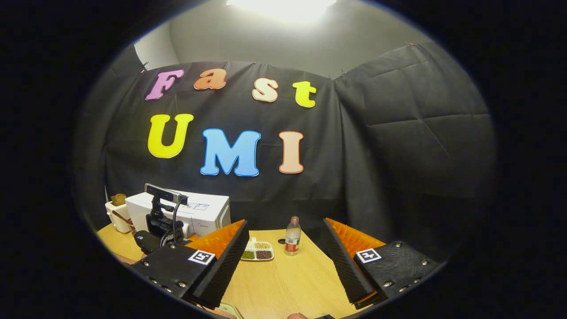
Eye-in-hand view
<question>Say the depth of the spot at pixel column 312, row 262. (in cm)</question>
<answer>42.7 cm</answer>
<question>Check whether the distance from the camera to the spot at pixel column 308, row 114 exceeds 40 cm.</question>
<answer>Yes</answer>
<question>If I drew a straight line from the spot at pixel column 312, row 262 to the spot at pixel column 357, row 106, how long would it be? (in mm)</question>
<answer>1034 mm</answer>
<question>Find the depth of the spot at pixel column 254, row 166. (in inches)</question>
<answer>32.0 in</answer>
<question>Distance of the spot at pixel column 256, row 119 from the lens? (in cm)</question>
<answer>83.7 cm</answer>
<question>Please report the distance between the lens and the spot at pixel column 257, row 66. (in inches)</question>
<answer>34.9 in</answer>
